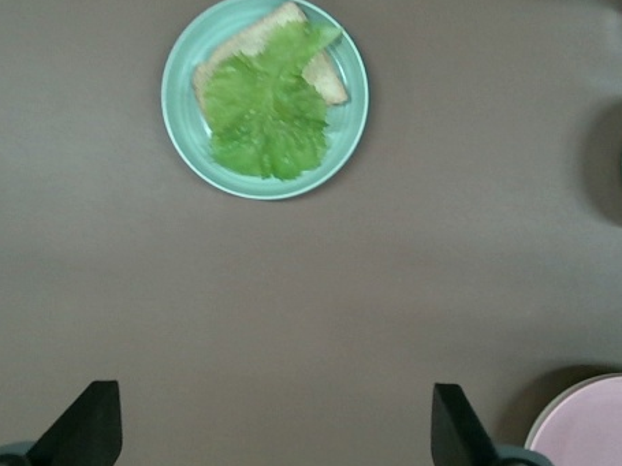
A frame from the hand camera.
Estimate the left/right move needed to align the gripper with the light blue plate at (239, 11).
5.8 cm to the left
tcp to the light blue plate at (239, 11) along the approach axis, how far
about 37.1 cm
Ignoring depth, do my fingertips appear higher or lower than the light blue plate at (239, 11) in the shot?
lower
